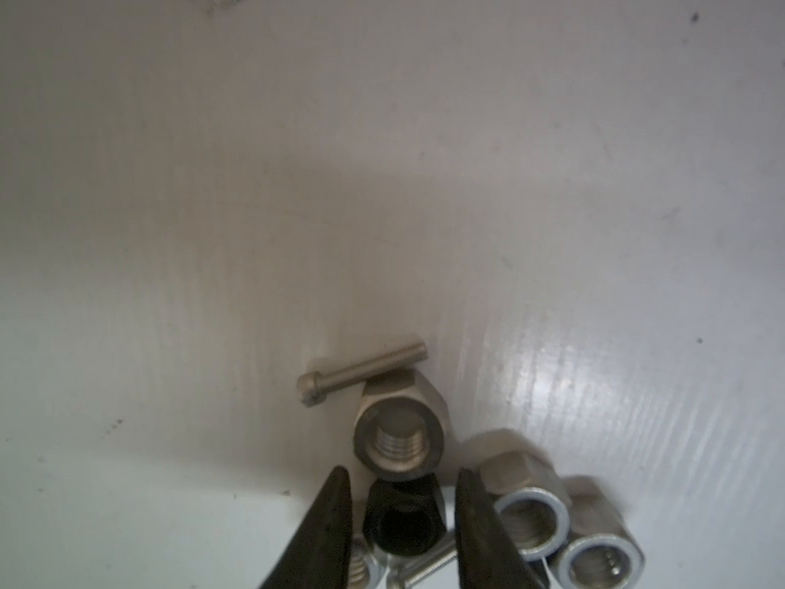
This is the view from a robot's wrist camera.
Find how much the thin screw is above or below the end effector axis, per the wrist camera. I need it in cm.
3.1 centimetres up

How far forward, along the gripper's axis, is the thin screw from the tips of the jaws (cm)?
1.1 centimetres

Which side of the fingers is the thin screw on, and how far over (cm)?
1.1 centimetres left

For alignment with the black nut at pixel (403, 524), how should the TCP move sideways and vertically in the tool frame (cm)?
0.0 centimetres right / 0.8 centimetres down

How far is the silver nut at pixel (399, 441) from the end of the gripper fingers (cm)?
1.7 centimetres

